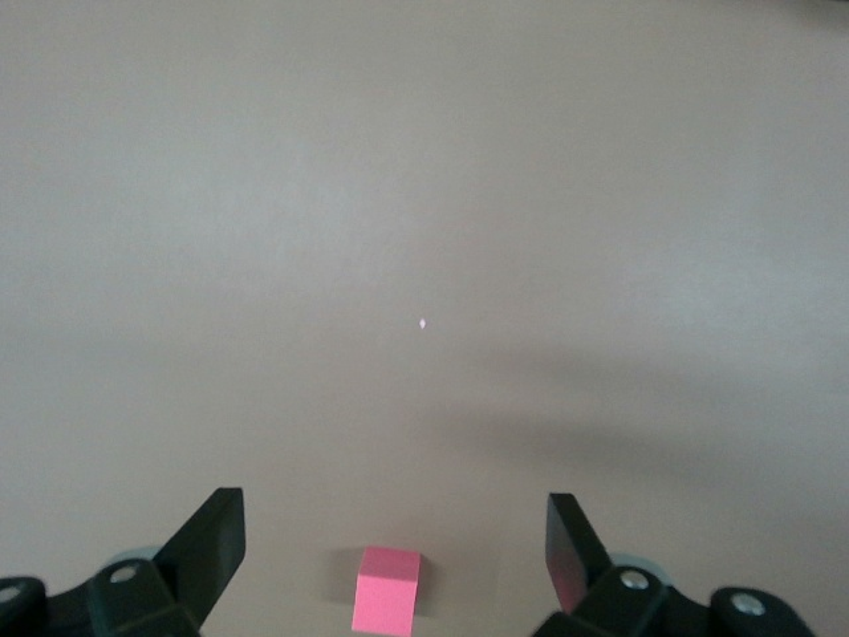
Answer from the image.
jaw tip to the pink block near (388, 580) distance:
15.6in.
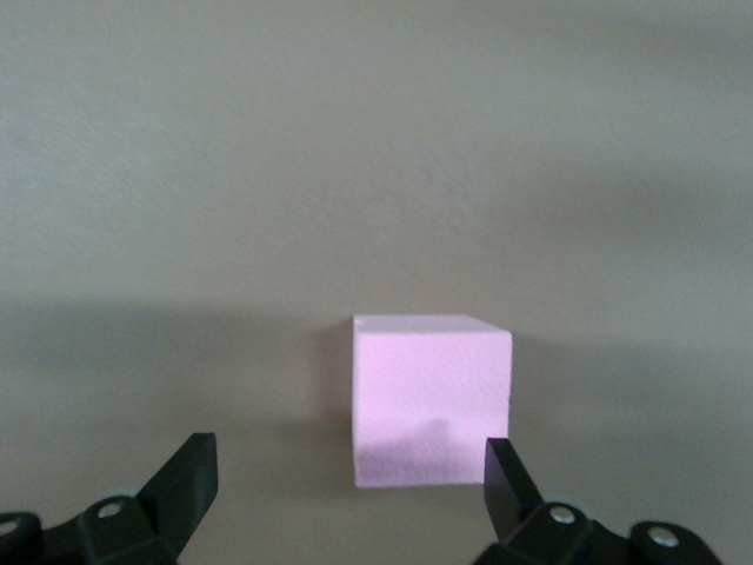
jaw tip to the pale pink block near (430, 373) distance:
1.7in.
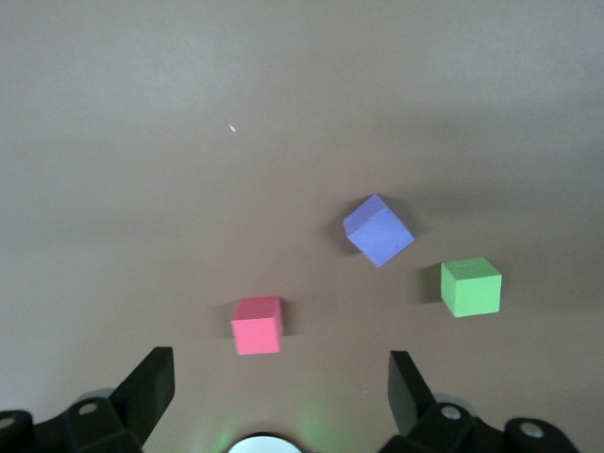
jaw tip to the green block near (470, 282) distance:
15.7in.
